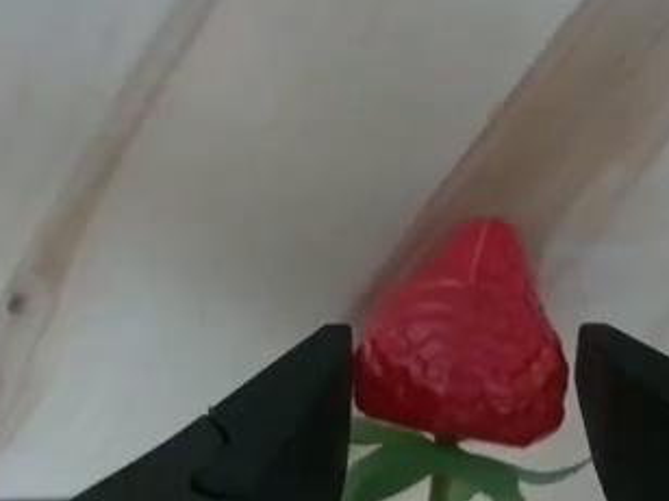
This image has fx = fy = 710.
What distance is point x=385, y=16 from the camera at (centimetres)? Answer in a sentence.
Point x=385, y=16 appears at a camera distance of 9.9 centimetres.
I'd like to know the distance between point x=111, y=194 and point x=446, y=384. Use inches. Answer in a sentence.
The actual distance between point x=111, y=194 and point x=446, y=384 is close to 2.2 inches.
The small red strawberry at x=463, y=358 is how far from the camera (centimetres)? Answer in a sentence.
The distance between the lens and the small red strawberry at x=463, y=358 is 9.2 centimetres.
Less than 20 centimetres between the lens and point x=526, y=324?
yes
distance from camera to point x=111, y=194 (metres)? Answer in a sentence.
Point x=111, y=194 lies at roughly 0.108 metres from the camera.
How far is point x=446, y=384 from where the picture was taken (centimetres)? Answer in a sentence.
The range from the camera to point x=446, y=384 is 9.2 centimetres.
